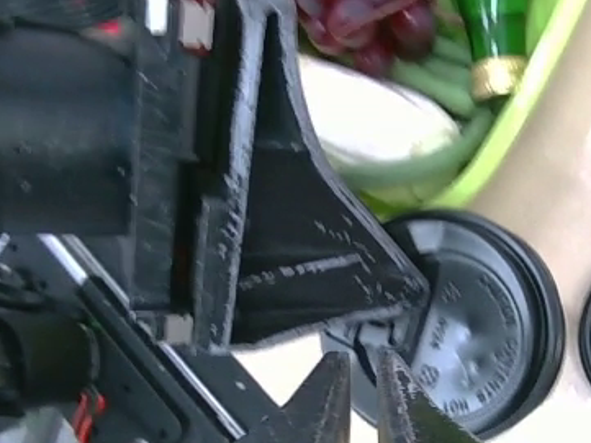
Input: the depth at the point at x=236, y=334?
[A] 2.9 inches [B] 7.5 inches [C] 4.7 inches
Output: B
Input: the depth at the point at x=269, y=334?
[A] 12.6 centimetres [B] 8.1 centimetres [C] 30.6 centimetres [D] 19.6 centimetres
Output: D
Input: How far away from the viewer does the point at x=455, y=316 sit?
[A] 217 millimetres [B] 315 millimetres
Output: A
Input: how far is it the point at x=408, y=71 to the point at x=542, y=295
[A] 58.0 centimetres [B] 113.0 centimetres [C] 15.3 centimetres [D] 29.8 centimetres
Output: C
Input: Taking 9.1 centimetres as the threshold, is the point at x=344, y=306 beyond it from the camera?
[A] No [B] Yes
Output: B
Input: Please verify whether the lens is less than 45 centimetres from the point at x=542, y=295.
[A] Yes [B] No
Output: A
